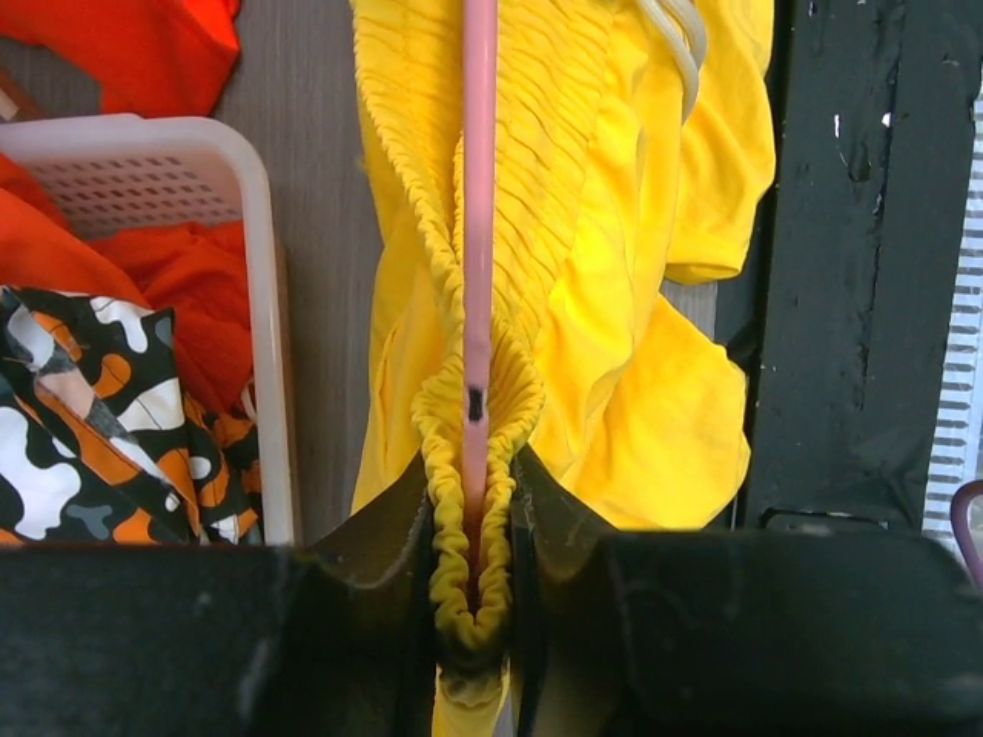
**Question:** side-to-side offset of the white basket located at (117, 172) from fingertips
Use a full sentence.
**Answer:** The left/right gap between the gripper fingers and the white basket measures 18.8 centimeters left.

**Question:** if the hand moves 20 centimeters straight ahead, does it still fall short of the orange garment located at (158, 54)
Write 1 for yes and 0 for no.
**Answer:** 1

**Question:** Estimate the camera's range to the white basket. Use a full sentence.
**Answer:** The camera sees the white basket at a depth of 30.7 centimeters.

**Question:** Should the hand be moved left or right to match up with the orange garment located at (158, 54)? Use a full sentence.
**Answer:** Horizontally, the orange garment located at (158, 54) is offset from the gripper to the left.

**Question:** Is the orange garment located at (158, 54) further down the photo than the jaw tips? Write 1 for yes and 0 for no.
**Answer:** 0.

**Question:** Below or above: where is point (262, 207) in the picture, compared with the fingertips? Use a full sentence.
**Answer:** In the picture, point (262, 207) is above the fingertips.

